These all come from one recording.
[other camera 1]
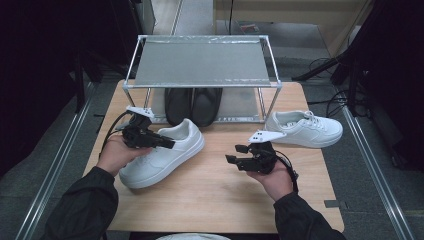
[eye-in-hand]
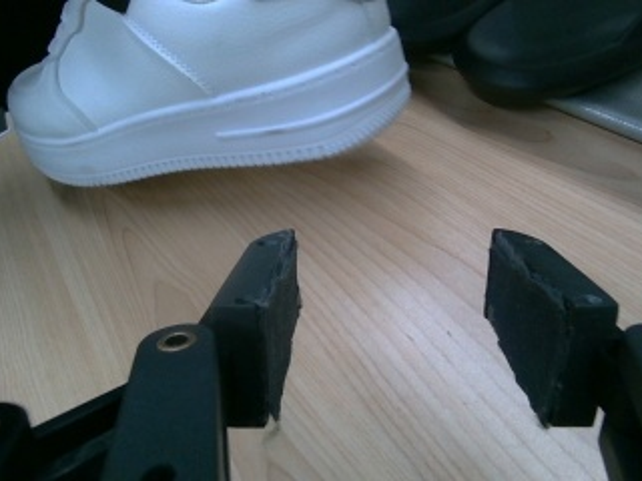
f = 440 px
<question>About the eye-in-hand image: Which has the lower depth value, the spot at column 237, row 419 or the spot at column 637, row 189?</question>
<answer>The spot at column 237, row 419</answer>
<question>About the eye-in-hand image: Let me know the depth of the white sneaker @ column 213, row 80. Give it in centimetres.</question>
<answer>21 centimeters</answer>
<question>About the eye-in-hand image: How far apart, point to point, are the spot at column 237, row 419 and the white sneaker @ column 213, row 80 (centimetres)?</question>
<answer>17 centimeters</answer>
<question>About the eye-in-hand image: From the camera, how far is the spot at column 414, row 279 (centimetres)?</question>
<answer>21 centimeters</answer>
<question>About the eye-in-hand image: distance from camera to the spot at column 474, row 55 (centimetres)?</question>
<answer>24 centimeters</answer>
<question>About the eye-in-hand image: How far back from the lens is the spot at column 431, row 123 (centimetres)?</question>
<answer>27 centimeters</answer>
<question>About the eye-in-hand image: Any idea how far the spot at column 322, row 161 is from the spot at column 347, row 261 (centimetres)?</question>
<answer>8 centimeters</answer>
